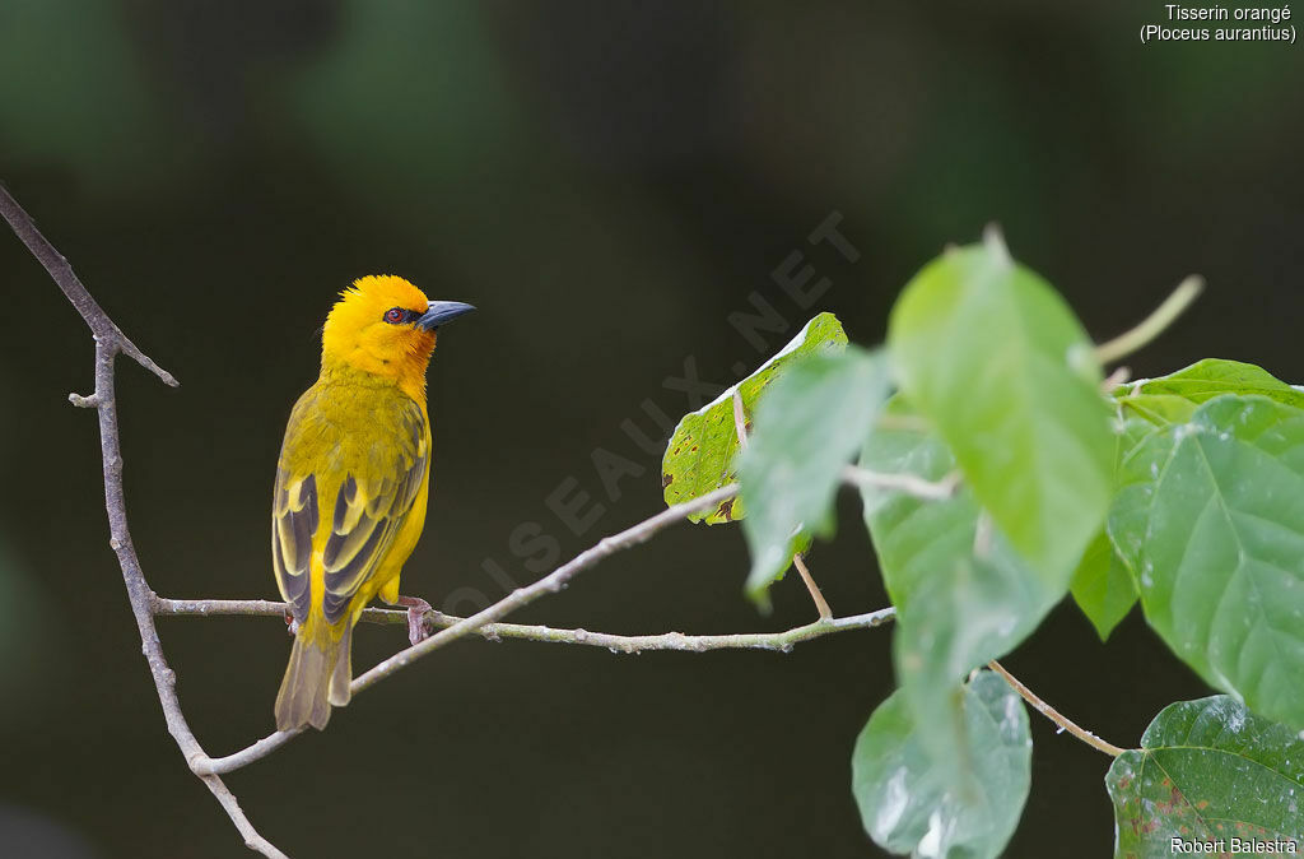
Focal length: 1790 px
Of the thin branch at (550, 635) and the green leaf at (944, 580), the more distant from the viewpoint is the thin branch.
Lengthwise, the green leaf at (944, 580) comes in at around 8.8 centimeters.
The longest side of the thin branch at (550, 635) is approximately 25.9 centimeters.
